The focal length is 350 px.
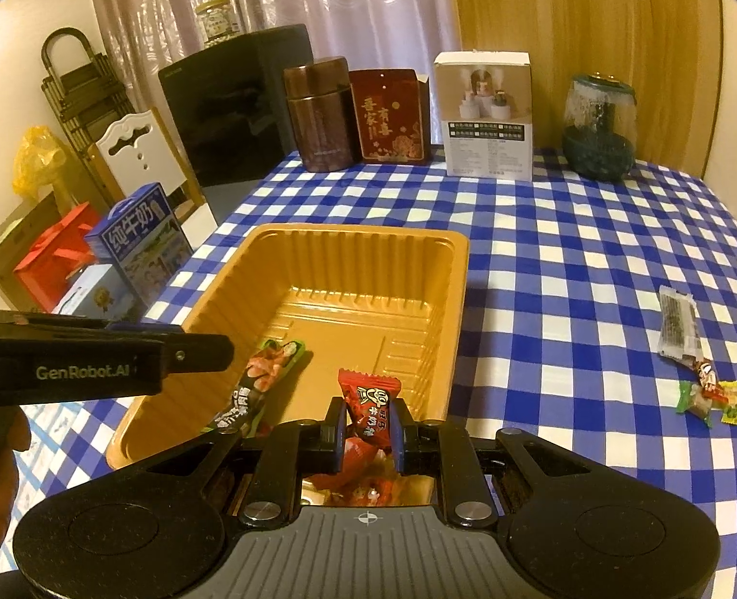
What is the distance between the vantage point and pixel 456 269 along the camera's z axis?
0.28m

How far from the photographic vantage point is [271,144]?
78.6cm

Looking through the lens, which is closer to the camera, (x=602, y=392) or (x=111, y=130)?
(x=602, y=392)

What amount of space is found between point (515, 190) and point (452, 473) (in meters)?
0.48

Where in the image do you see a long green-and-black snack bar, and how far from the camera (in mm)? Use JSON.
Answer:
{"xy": [262, 381], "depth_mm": 261}

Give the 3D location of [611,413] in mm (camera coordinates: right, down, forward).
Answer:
(187, 84, 220)

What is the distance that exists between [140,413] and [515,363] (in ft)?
0.96

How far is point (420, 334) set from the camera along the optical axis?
12.35 inches

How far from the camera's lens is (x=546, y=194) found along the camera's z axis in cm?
45.0

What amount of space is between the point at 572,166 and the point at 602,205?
110 mm

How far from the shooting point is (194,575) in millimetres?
36

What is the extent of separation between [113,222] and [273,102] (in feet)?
1.51

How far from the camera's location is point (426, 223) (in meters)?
0.44

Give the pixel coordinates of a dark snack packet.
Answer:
(677,324)

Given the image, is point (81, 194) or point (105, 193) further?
point (105, 193)

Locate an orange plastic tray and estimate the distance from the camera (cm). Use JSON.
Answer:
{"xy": [368, 256], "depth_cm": 33.6}

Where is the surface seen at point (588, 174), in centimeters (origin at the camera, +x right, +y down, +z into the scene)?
(34.6, -20.2, 46.6)

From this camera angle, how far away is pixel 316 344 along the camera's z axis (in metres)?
0.32

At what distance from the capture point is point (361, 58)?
4.101 ft

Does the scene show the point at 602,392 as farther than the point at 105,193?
No

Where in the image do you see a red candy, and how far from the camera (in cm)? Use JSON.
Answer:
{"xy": [370, 401], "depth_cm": 14.3}

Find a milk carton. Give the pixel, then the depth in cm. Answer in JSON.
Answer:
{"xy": [137, 238], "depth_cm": 73.9}
